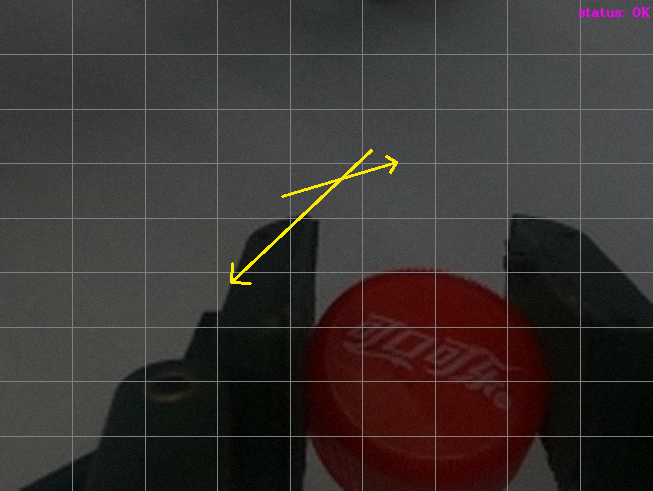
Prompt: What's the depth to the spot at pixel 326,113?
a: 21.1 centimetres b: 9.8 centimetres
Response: a

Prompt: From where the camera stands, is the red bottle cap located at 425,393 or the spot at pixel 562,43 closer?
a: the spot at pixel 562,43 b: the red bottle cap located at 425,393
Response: b

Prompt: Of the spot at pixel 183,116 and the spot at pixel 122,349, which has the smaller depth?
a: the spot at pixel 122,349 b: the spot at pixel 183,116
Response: a

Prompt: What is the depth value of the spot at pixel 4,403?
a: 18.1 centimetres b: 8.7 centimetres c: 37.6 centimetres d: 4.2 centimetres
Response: a

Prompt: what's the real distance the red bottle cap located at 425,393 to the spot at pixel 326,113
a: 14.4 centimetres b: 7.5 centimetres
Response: a

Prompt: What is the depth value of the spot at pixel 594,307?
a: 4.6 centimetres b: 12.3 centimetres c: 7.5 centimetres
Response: c

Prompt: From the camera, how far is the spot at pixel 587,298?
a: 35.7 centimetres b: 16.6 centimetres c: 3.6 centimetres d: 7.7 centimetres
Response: d

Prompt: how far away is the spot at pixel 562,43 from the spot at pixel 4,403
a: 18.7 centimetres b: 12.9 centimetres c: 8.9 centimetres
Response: a

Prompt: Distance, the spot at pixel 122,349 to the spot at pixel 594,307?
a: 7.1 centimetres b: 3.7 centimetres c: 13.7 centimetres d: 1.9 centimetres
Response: c

